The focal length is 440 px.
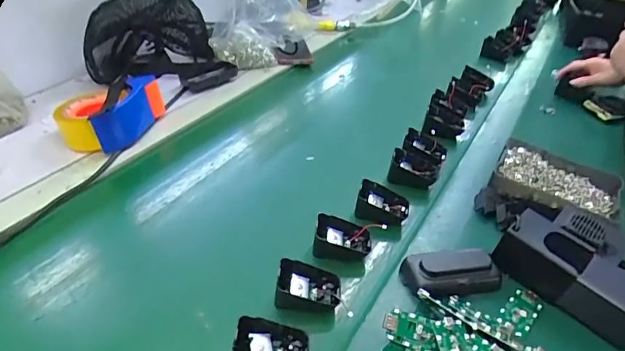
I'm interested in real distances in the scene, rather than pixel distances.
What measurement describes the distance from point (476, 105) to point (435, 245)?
415 mm

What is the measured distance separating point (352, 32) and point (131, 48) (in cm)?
56.0

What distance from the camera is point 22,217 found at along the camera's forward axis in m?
0.538

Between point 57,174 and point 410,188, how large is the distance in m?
0.483

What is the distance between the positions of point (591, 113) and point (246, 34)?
0.708 metres

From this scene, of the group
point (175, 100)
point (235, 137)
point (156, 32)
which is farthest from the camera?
point (156, 32)

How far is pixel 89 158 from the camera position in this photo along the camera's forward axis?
2.078 ft

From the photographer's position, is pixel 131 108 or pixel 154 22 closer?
pixel 131 108

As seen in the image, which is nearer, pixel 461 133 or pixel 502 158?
pixel 502 158

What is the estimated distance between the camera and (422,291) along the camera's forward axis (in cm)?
44.8

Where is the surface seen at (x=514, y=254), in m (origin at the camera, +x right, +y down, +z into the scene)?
(0.228, 0.089, 0.496)

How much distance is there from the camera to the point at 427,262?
0.481 meters

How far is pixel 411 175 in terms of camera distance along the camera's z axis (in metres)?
0.622

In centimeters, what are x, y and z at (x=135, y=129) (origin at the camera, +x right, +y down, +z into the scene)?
(-26.7, -6.9, 66.3)

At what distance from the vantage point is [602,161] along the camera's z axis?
2.777ft

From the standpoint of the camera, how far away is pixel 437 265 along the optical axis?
0.476 meters

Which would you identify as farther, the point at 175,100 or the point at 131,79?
the point at 175,100

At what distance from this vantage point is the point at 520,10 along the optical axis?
4.396 feet

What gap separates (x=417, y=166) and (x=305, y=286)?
0.281 meters

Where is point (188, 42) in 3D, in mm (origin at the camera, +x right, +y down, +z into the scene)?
(-252, -270, 894)

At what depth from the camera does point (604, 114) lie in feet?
2.883

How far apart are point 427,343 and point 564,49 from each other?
107.5cm

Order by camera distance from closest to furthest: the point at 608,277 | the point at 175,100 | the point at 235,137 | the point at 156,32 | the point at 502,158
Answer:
the point at 608,277 < the point at 502,158 < the point at 235,137 < the point at 175,100 < the point at 156,32
